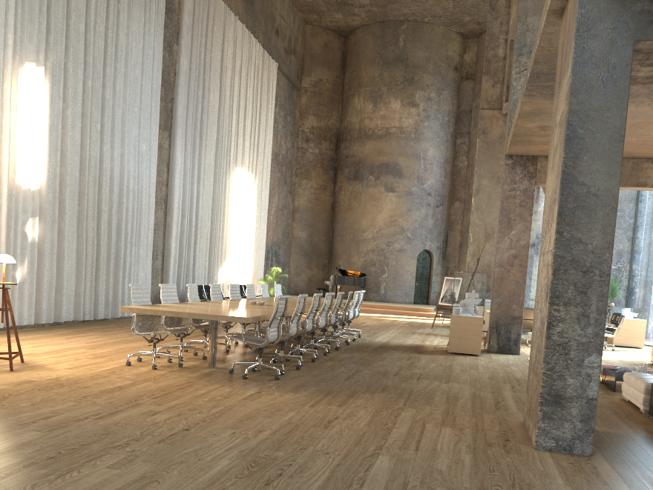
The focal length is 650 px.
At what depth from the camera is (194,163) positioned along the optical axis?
17.6 m

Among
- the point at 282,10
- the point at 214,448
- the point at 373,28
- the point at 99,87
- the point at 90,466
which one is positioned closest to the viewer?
the point at 90,466

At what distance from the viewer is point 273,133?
24.7 meters

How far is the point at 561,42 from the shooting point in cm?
624

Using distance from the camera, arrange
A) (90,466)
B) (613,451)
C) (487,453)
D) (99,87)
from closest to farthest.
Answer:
1. (90,466)
2. (487,453)
3. (613,451)
4. (99,87)

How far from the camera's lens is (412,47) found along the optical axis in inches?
1067

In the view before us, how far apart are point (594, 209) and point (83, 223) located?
10025 millimetres

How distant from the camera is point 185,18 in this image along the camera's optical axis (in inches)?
663

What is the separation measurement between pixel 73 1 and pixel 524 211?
9.13 m

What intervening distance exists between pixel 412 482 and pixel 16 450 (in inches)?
104

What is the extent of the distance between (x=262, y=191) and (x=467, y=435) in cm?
1833

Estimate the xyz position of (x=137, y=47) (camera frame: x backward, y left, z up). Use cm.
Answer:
(-1459, 404, 418)

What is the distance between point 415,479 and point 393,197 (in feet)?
75.6

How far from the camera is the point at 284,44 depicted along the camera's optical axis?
2555cm

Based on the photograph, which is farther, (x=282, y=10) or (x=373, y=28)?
(x=373, y=28)

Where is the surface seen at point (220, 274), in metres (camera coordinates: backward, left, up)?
(-19.64, 3.20, -0.89)

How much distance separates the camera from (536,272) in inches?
1004

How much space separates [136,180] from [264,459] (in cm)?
1126

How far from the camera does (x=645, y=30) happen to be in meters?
5.22

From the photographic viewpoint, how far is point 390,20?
89.5ft

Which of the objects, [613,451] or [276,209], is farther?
[276,209]

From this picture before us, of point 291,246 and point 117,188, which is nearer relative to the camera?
point 117,188

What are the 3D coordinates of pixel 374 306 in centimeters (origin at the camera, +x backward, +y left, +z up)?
(-2454, -181, -232)
